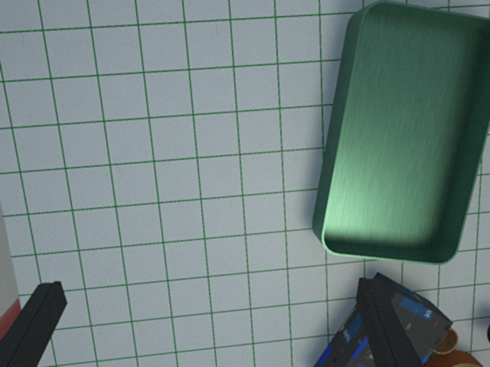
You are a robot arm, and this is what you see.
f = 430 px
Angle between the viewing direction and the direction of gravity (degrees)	13
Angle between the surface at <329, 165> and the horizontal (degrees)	90
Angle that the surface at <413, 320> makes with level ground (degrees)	0
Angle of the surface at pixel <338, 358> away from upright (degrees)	0
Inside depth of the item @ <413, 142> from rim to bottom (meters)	0.039
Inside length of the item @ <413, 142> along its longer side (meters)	0.240
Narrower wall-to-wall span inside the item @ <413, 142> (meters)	0.142
